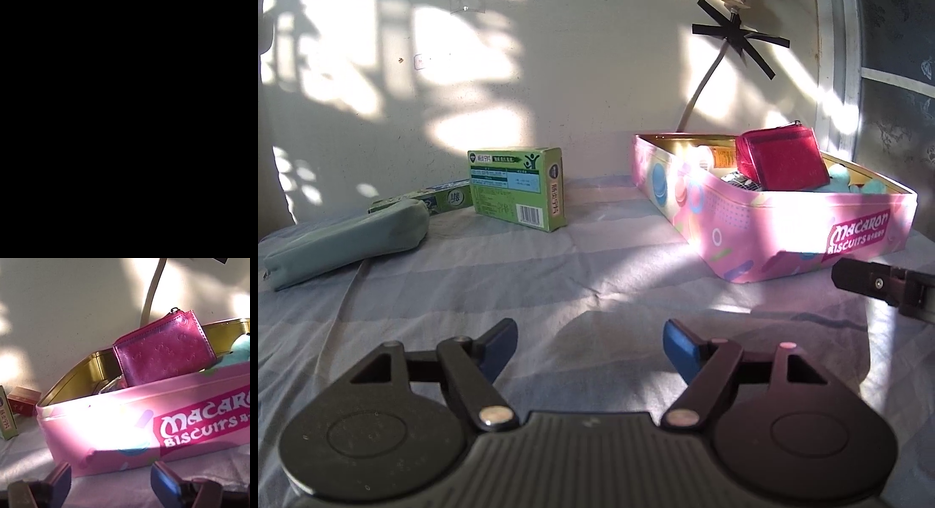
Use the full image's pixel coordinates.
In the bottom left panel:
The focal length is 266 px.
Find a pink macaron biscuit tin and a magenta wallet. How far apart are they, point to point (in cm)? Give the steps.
Pink macaron biscuit tin: pixel (197, 418), depth ~ 20.2 cm
Magenta wallet: pixel (162, 351), depth ~ 27.8 cm
Offset across the image ~ 7.1 cm
Depth offset = 27.8 - 20.2 = 7.6 cm
Straight-line distance = sqrt(offset across the image**2 + depth offset**2) = sqrt(7.1**2 + 7.6**2) = 10.4 cm
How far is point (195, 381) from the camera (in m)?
0.191
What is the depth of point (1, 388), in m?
0.369
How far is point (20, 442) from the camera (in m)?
0.354
